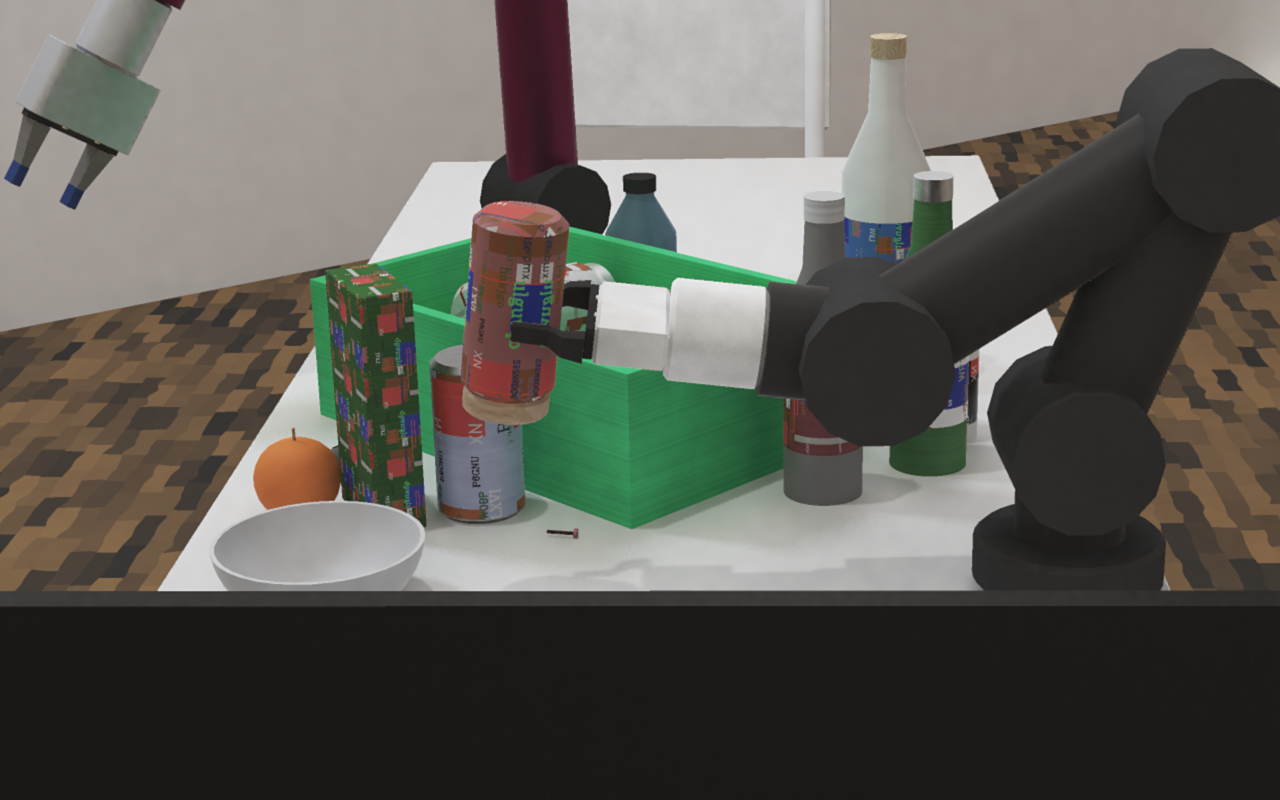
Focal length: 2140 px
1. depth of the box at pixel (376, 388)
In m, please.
approx. 1.53 m
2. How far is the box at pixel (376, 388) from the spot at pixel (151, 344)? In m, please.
approx. 2.63 m
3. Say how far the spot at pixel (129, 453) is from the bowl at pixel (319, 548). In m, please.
approx. 2.08 m
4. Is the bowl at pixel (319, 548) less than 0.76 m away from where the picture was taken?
no
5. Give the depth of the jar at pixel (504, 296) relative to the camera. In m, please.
approx. 1.36 m
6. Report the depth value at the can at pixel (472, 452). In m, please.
approx. 1.56 m
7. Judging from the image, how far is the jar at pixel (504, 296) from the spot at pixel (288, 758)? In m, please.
approx. 0.34 m
